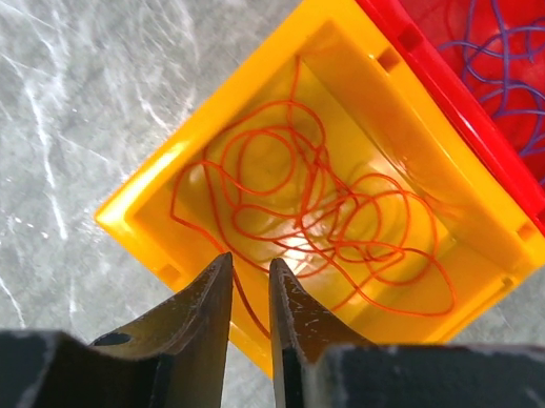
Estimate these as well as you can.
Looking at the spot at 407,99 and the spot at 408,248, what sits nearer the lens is the spot at 407,99.
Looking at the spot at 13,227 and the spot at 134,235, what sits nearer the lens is the spot at 134,235.
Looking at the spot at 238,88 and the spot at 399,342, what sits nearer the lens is the spot at 238,88.
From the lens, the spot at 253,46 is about 22cm away.
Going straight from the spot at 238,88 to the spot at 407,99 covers 6cm.
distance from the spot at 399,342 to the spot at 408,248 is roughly 5cm
